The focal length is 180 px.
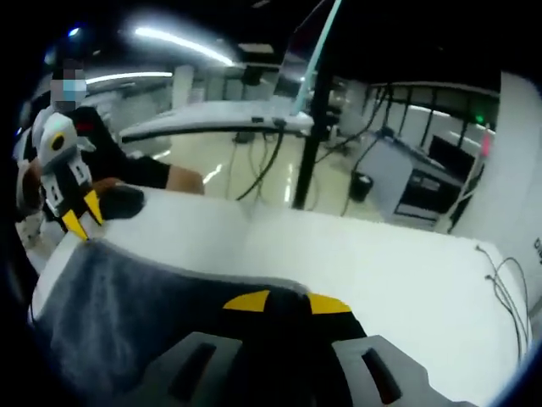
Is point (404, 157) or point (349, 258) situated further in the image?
point (404, 157)

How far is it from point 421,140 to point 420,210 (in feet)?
8.027

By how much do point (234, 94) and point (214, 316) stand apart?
416.0 cm

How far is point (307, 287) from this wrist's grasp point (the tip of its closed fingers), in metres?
0.044

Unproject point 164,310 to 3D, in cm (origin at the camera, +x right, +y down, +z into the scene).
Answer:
(-10.2, 8.7, 11.4)

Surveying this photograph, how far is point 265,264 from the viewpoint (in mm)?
181

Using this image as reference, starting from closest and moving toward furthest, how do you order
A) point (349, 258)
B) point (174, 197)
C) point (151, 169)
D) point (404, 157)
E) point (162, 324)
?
point (162, 324)
point (349, 258)
point (174, 197)
point (151, 169)
point (404, 157)

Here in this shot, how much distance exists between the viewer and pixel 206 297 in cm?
13.7

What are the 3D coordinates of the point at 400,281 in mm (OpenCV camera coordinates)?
(150, 90, 179)

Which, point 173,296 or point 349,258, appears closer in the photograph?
point 173,296

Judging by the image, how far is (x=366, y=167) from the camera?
208.8cm

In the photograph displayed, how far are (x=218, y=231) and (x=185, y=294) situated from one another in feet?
0.303

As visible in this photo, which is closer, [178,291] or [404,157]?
[178,291]

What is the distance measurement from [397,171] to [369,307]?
185.5 cm

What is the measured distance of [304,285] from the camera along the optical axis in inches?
6.52

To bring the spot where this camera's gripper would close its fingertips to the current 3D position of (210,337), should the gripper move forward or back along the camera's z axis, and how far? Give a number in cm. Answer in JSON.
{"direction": "back", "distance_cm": 7.3}

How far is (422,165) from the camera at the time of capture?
1.301 metres

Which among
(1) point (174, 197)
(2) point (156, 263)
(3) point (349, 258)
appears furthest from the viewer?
(1) point (174, 197)

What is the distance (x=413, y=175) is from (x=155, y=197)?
1.893m

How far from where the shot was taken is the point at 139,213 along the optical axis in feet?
0.666

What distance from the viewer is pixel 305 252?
204mm

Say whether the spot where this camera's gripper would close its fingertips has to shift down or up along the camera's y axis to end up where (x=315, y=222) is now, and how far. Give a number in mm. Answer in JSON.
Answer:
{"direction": "up", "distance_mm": 39}

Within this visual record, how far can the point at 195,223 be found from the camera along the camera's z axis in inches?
8.36

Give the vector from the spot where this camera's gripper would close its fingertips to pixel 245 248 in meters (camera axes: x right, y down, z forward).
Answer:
(-0.052, -0.013, 0.066)

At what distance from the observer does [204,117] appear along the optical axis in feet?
0.612

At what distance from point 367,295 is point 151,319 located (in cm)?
21.3

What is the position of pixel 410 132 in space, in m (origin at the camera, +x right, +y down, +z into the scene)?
(3.026, -1.841, 3.129)
